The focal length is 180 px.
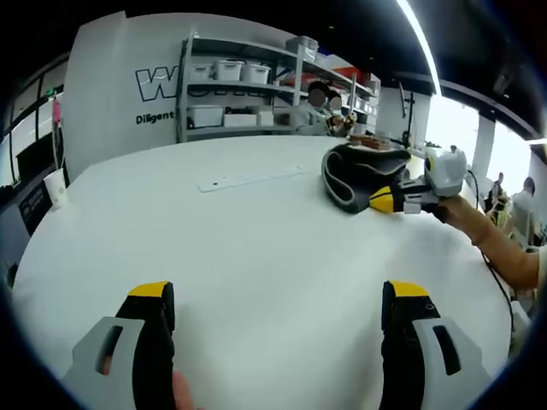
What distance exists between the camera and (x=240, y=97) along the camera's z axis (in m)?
2.359

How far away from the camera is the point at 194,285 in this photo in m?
0.140

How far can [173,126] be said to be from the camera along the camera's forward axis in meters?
1.962

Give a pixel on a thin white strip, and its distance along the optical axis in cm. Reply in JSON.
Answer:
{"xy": [248, 178], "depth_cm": 37.7}

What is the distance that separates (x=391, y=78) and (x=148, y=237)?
647.6 cm

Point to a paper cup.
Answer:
(54,188)

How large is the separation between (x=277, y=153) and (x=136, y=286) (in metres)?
0.562

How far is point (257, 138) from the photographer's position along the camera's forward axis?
0.864 metres

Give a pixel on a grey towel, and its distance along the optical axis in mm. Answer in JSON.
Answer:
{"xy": [357, 173], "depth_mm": 358}

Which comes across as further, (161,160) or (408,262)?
(161,160)

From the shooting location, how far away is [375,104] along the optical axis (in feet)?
12.778

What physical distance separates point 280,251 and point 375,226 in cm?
15.6

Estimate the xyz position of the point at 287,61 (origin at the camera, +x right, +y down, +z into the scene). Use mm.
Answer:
(164, -2220, 2154)

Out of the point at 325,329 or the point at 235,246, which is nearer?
the point at 325,329

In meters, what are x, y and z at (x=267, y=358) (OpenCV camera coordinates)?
(-0.006, 0.105, 0.091)

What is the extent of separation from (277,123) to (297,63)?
1035 mm

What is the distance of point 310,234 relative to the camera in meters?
0.223

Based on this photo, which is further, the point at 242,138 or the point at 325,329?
the point at 242,138

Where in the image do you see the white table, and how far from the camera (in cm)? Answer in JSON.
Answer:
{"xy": [256, 248], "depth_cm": 19.3}

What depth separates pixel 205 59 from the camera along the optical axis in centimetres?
170.0

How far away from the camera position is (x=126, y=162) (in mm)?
481
